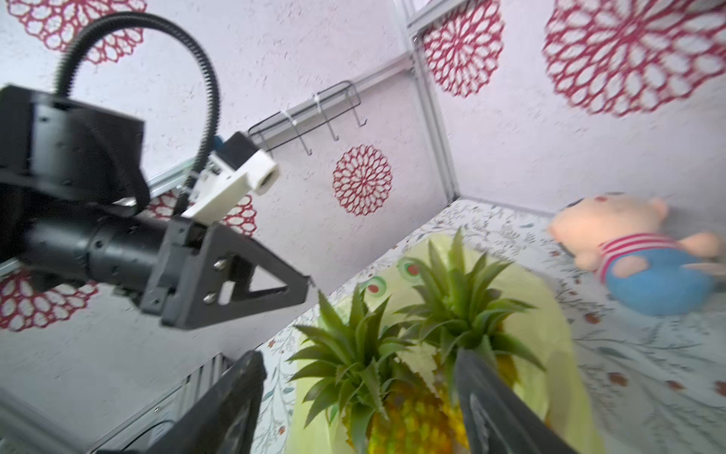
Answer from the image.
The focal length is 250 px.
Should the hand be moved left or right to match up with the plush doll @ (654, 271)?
From what I can see, right.
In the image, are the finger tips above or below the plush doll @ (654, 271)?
The finger tips appear below the plush doll @ (654, 271) in the image.
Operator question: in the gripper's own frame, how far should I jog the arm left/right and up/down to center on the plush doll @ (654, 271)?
You'd move 31.9cm to the right and 8.1cm down.
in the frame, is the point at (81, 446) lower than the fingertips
Yes.
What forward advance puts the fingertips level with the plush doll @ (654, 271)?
About 16.5cm.
